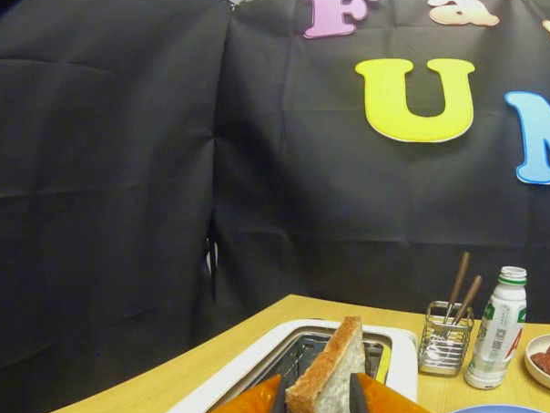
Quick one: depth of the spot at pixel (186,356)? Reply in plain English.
17.8 inches or so.
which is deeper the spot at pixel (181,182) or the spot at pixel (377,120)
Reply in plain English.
I think the spot at pixel (181,182).
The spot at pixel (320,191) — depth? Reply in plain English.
That's 30.0 inches.
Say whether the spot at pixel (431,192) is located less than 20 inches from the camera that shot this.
no
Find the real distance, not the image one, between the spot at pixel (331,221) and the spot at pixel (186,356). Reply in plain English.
About 19.5 inches apart.
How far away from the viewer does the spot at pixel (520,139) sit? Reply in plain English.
Roughly 20.9 inches from the viewpoint.
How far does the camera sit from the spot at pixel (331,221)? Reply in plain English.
Looks like 29.2 inches.
